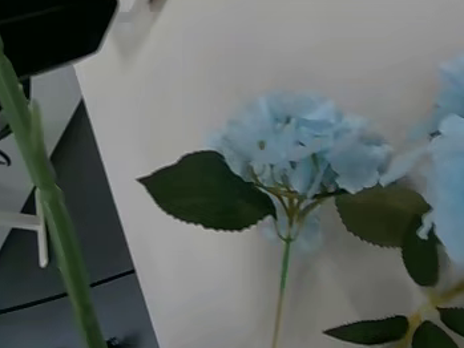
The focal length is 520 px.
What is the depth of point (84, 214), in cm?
281.8
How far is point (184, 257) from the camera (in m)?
0.584
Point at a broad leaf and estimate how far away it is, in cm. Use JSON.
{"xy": [202, 187], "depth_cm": 41.0}
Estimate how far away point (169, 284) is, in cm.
59.6
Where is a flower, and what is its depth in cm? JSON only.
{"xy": [295, 152], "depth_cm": 36.9}
